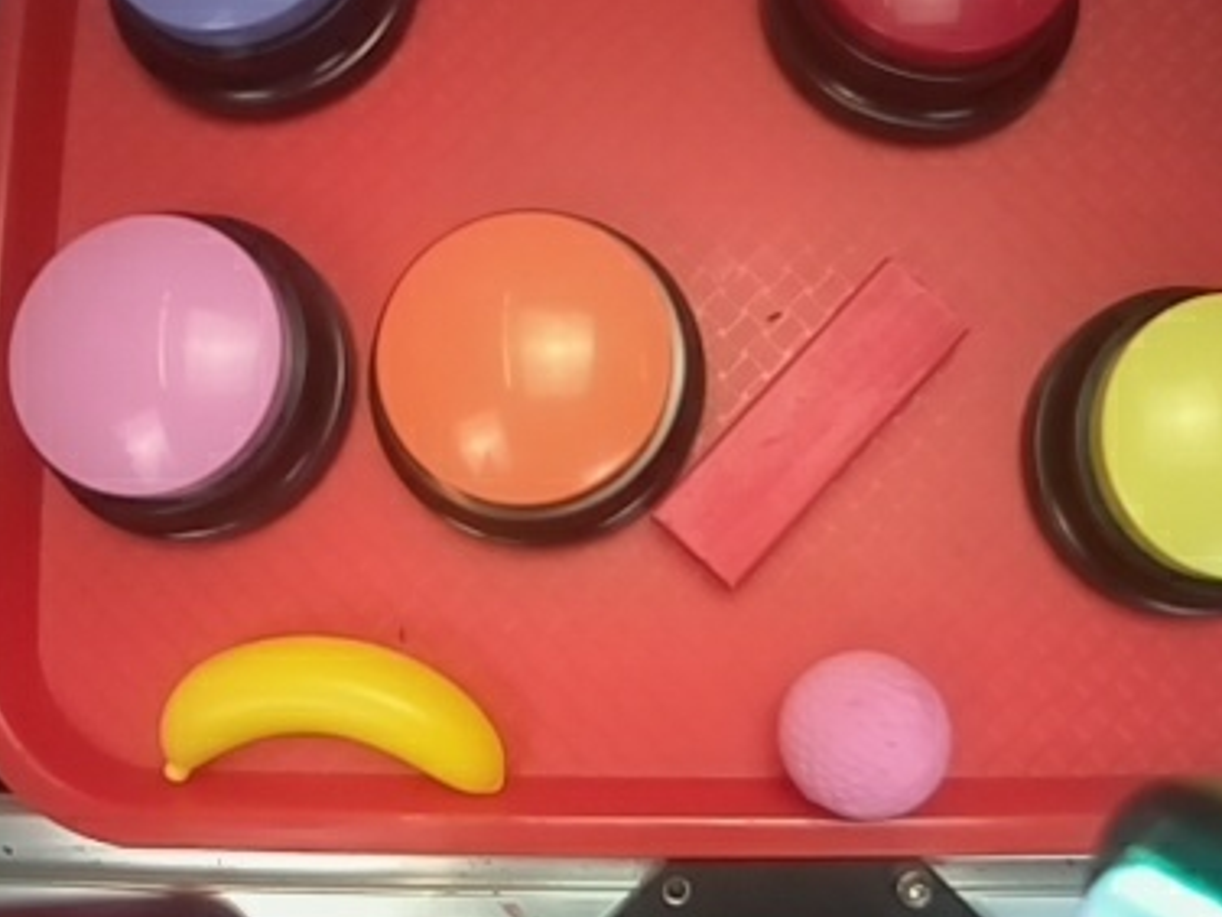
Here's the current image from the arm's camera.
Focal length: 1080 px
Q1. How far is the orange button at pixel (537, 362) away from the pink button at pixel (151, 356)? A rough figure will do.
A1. ~0.09 m

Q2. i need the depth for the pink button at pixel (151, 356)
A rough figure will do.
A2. ~0.25 m

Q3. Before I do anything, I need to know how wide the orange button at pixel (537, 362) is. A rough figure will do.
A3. ~0.08 m

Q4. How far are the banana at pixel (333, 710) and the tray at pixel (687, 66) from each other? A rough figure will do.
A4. ~0.20 m

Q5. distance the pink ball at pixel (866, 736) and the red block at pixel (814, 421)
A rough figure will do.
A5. ~0.08 m

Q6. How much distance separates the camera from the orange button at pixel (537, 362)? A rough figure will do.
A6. ~0.26 m

